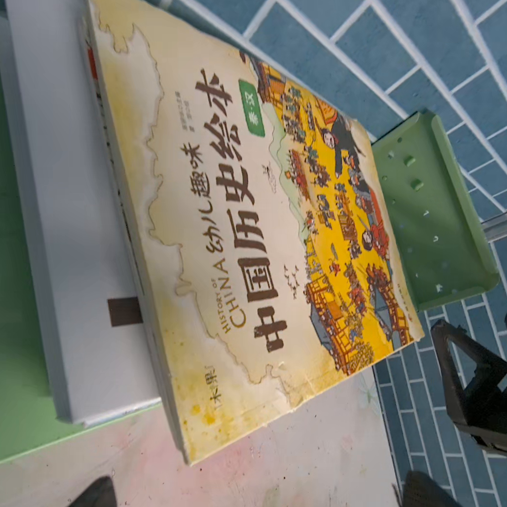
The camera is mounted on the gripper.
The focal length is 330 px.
If a tool sweeps the yellow illustrated book seen at (250, 232) rightward in the camera image, does the yellow illustrated book seen at (250, 232) get closer to the large white book seen at (67, 207)? Format: JSON Answer: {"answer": "no"}
Suppose the image is cut in two down the middle and only the left piece is saved. Is the large white book seen at (67, 207) in the saved piece? Format: JSON Answer: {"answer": "yes"}
